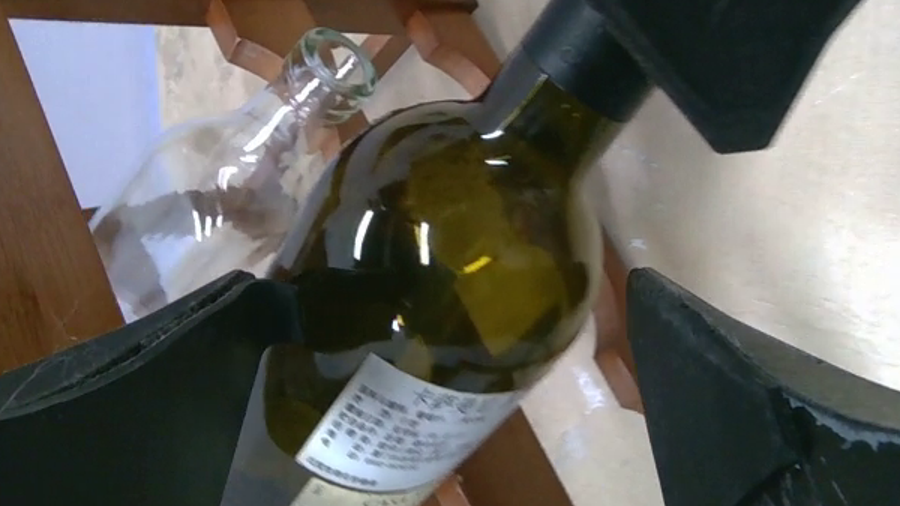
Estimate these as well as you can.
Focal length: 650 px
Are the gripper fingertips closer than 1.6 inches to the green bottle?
Yes.

